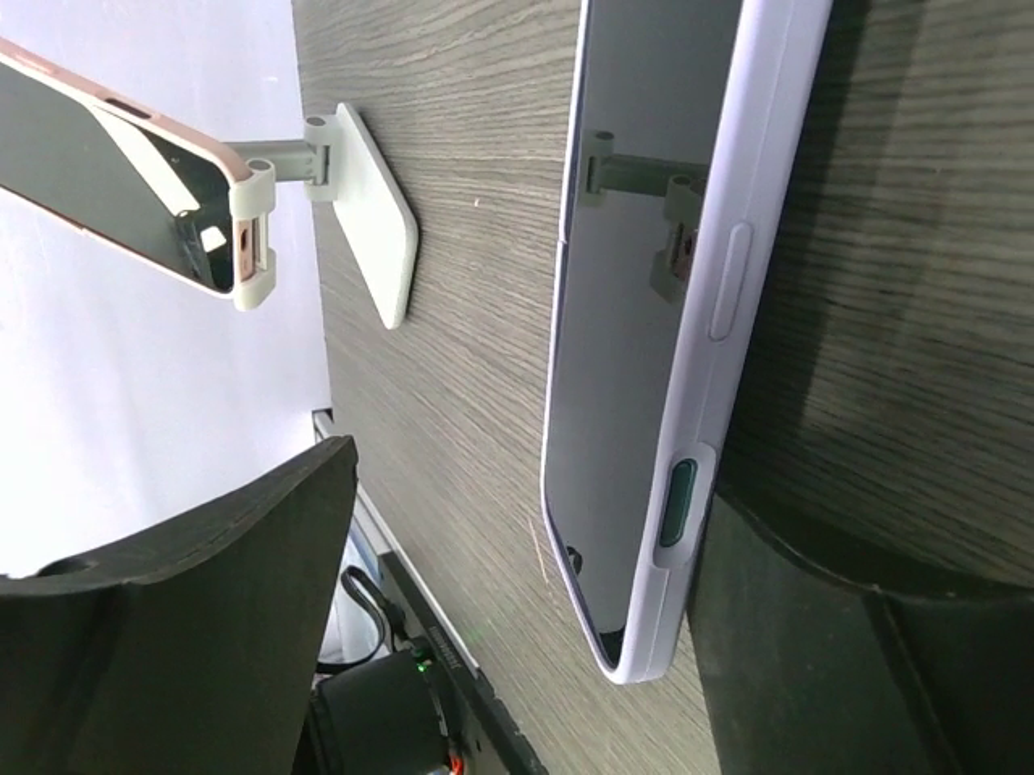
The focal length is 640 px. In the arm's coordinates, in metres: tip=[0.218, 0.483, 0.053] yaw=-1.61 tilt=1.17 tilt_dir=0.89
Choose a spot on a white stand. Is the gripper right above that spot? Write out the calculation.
White stand: pixel (375, 218)
Going straight down, the gripper lands at: (630, 438)
Gap right in the picture ≈ -0.179 m
Gap up in the picture ≈ 0.050 m
Picture right, in the arm's axes = (cos(yaw), sin(yaw)) = (cos(-1.61), sin(-1.61)) = (-0.039, -0.999)
Picture up, in the arm's axes = (-sin(yaw), cos(yaw)) = (0.999, -0.039)
Move = gap right × picture right + gap up × picture up = -0.179 × (-0.039, -0.999) + 0.050 × (0.999, -0.039) = (0.057, 0.177) m
Goal = tip + move = (0.218, 0.483) + (0.057, 0.177) = (0.275, 0.660) m
Length of the move = √(0.057² + 0.177²) = 0.186 m
Lined up (within 0.02 m)? 0.186 ≥ 0.02, so no
